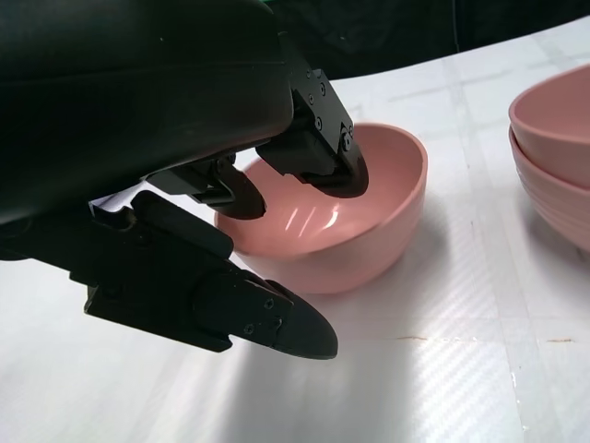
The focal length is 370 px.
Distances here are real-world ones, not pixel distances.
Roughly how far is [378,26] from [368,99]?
347mm

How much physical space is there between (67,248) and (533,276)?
0.19 m

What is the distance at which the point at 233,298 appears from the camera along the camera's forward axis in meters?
0.10

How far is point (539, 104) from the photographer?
0.18 meters

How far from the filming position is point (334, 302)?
20.5 cm

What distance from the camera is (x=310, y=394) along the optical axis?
0.17 m

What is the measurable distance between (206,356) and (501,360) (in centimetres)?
14.9

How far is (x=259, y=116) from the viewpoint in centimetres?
8.0

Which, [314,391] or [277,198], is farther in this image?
[277,198]

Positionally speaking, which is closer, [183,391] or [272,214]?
[183,391]

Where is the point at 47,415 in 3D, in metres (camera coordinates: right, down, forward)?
(-0.149, 0.115, 0.214)

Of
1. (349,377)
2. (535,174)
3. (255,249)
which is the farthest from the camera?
(255,249)

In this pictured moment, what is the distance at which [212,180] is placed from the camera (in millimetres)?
145

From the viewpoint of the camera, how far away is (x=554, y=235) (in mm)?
188

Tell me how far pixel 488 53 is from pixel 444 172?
21.4 cm

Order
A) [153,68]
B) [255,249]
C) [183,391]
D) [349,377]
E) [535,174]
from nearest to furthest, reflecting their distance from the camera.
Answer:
[153,68], [535,174], [349,377], [183,391], [255,249]

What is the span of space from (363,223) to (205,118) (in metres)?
0.18

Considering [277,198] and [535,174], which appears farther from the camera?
[277,198]

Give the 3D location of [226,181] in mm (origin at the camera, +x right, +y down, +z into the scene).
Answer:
(-30, -17, 151)

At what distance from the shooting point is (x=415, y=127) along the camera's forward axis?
0.32 meters

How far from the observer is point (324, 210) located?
253 millimetres

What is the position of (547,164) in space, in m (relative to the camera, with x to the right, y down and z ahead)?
(0.095, -0.022, 0.139)

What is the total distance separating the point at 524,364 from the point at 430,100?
0.27m
